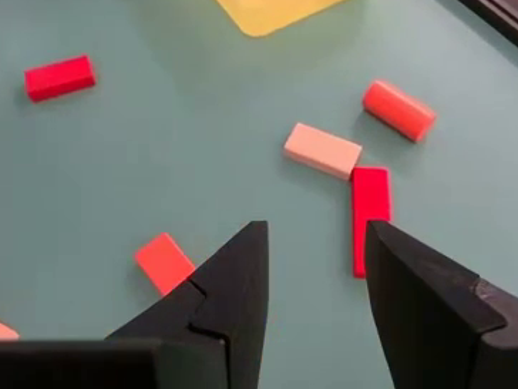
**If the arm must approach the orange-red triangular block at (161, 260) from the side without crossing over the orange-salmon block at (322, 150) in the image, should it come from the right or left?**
left

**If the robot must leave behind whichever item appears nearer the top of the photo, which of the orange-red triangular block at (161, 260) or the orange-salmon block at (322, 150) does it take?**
the orange-red triangular block

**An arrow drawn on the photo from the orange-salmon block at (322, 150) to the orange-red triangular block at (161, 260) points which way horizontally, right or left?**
left

